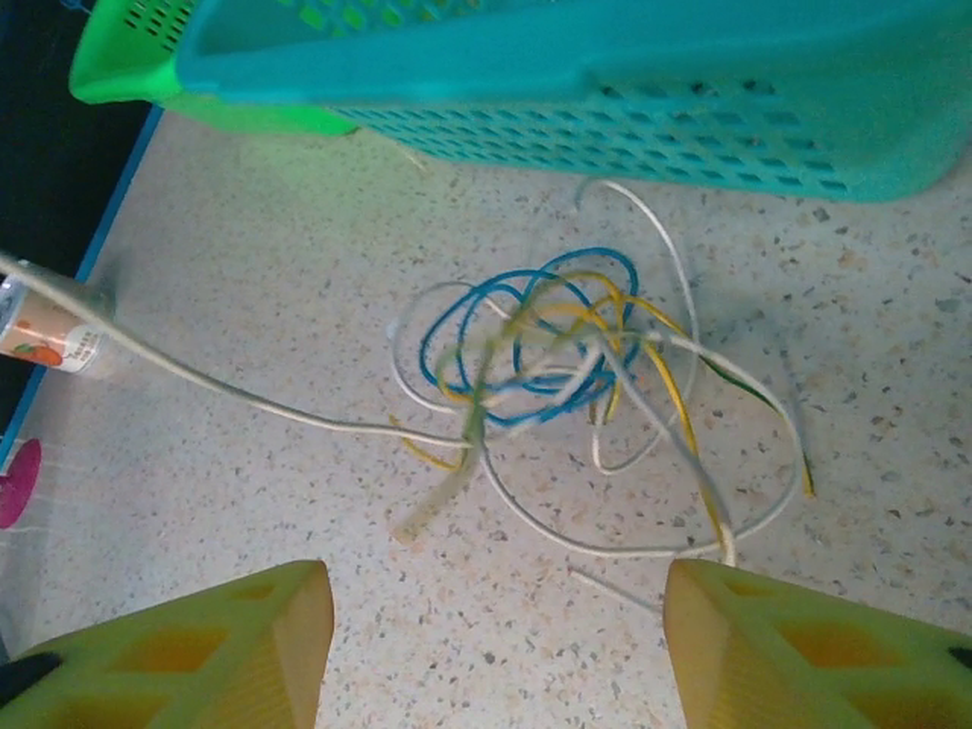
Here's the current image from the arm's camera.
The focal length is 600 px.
**What forward distance along the gripper's pointing direction separates the fingertips from the teal basket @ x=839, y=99? Roughly is fine.**
4 centimetres

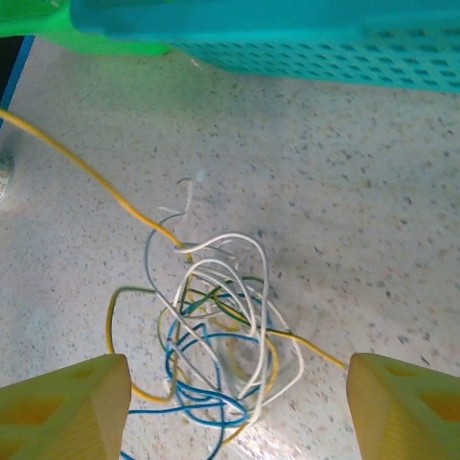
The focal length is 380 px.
**What forward distance along the gripper's pointing direction separates the fingertips from the green basket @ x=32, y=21? Roughly is fine.**
26 centimetres

